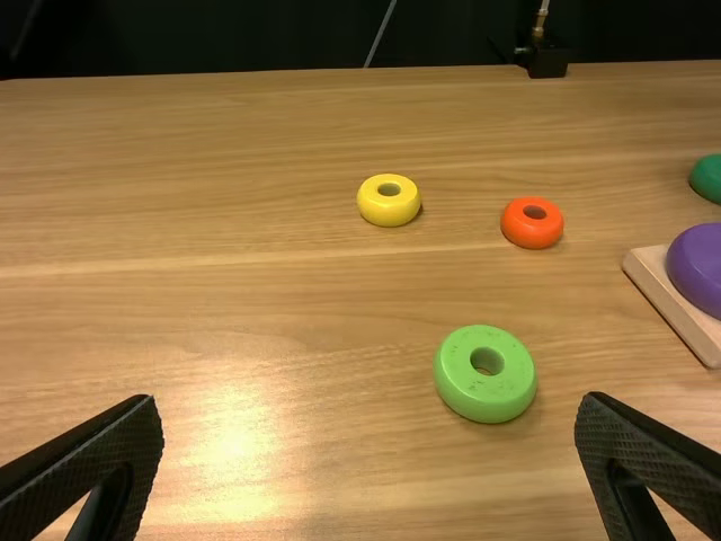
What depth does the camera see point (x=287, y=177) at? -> about 38.3 cm
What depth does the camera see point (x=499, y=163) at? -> about 39.9 cm
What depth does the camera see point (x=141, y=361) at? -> about 24.7 cm
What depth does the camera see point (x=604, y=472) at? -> about 7.2 cm
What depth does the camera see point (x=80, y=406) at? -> about 22.7 cm
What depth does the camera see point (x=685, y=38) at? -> about 58.8 cm
